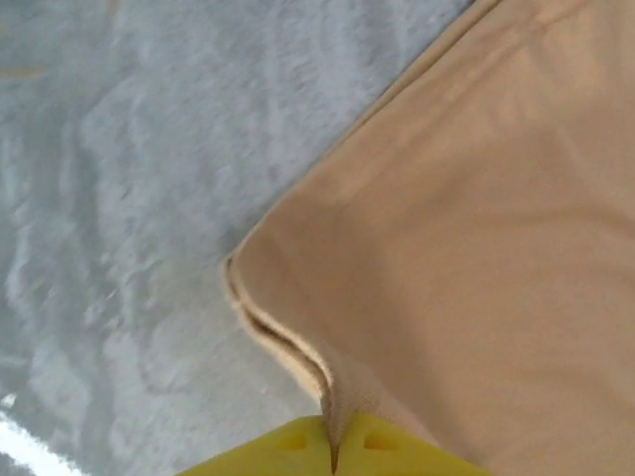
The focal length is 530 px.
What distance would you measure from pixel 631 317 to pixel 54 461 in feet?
0.77

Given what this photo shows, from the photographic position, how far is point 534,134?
0.640 ft

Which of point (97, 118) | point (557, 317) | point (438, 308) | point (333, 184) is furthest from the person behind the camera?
point (557, 317)

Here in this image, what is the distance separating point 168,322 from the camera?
154 millimetres

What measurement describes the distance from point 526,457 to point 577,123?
5.55 inches

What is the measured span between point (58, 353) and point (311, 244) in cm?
7.9

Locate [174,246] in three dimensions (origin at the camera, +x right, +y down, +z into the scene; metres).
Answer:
(-0.041, 0.003, 0.152)

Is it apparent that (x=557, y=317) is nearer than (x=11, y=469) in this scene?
No

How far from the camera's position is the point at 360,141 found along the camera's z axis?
6.63 inches

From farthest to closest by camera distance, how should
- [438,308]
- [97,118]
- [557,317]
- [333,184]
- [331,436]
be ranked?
[557,317] → [438,308] → [333,184] → [97,118] → [331,436]

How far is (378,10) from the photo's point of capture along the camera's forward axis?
6.44 inches

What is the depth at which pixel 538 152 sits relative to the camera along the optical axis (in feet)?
0.65

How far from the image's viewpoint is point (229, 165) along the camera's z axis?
154 mm

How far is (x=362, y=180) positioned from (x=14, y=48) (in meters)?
0.10

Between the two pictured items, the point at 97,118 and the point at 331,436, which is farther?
the point at 97,118

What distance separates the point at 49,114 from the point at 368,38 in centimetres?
9.3

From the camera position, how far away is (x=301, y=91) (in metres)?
0.16

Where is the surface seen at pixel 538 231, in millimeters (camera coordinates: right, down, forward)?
(86, -2, 205)

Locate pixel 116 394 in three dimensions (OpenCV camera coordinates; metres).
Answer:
(-0.058, 0.045, 0.152)

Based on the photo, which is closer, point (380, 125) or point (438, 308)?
point (380, 125)

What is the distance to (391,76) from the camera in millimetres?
169

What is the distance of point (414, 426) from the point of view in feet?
0.64
